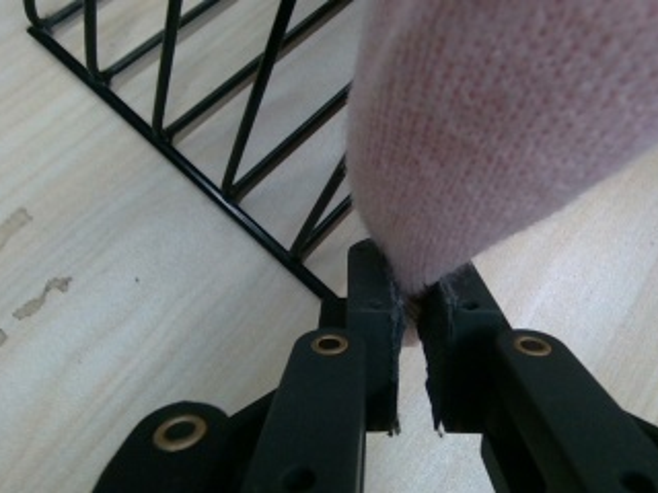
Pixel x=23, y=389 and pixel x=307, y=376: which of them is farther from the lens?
Farther: pixel x=23, y=389

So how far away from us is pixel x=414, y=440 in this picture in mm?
Depth: 144mm.

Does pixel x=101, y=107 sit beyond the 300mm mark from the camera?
No.

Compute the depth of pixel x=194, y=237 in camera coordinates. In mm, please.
Somewhere near 156mm.

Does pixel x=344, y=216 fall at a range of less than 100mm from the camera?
No.

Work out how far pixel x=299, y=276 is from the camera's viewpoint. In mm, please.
153mm, roughly.

